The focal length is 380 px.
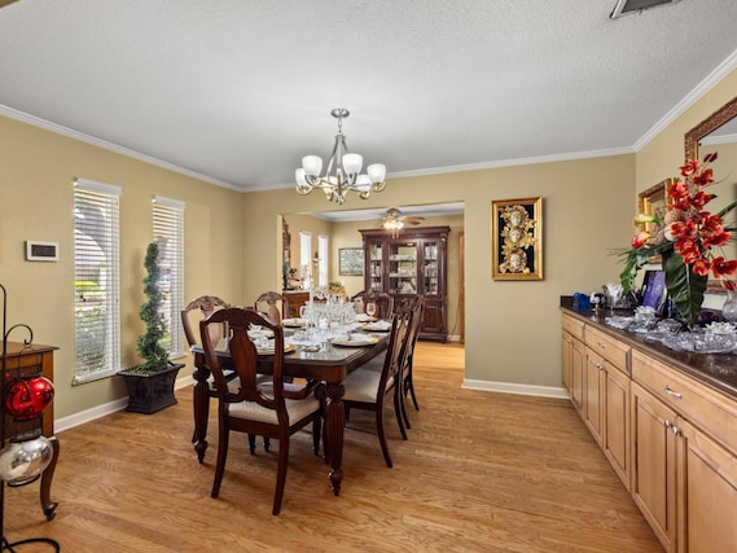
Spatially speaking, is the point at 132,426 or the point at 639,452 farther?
the point at 132,426

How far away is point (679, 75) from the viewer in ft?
7.78

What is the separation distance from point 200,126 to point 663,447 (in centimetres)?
361

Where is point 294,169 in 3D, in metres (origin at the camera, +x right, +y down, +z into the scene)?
(-0.84, -1.23, 4.33)

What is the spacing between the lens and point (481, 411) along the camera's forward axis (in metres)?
3.53

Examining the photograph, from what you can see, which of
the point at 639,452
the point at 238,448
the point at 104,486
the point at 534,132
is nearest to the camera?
the point at 639,452

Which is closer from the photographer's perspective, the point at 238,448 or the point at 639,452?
the point at 639,452

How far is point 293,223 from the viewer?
22.7 feet

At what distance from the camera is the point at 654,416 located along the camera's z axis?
1663 mm

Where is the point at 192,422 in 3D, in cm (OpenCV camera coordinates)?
(-153, 127, 329)

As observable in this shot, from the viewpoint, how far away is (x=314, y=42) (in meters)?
1.99

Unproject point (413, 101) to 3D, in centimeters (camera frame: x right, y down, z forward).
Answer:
(32, -124, 269)

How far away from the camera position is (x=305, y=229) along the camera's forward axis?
7.25m

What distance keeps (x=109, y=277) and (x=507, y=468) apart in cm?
373

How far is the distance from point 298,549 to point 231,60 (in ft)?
8.44

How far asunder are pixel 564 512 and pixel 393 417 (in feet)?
5.26

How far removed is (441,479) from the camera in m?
2.35

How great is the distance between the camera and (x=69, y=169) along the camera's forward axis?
3.22 metres

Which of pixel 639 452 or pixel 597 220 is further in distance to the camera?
pixel 597 220

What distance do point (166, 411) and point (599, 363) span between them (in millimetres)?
3635

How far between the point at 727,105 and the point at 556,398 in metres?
2.81

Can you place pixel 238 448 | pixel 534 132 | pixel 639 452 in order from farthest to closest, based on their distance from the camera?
pixel 534 132 > pixel 238 448 > pixel 639 452

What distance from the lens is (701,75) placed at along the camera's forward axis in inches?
93.3
